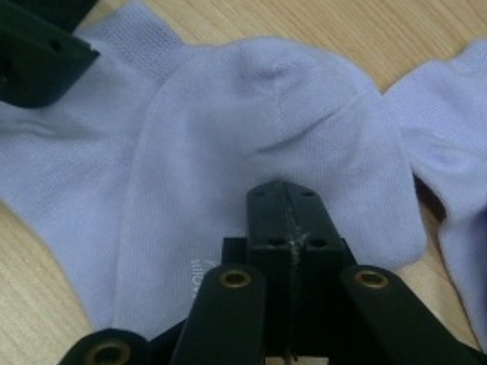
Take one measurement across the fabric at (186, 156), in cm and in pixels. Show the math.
True span ≈ 10.1 cm
Edges: (9, 206), (382, 101)
Span in the image = √((382 - 9)² + (206 - 101)²) = 387 px
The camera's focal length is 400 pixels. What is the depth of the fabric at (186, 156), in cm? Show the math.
Distance from the camera = focal length × true span / span in the image = 400 × 10.1 / 387 = 10.4 cm
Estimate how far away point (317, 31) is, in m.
0.141
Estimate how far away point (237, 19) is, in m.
0.139
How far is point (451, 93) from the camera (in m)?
0.134
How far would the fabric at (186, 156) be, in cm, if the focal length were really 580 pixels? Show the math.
Distance from the camera = focal length × true span / span in the image = 580 × 10.1 / 387 = 15.1 cm
